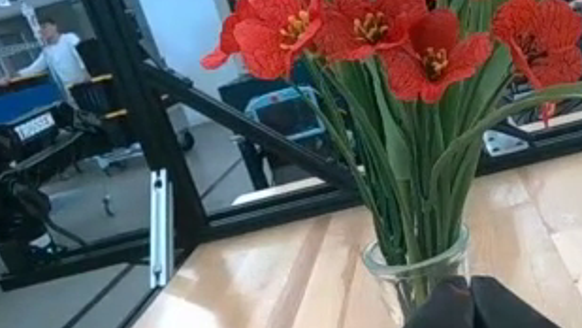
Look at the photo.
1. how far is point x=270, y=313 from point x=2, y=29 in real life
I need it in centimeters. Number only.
483.4
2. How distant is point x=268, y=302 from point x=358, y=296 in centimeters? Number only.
9.4
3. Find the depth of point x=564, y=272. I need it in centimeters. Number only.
45.0
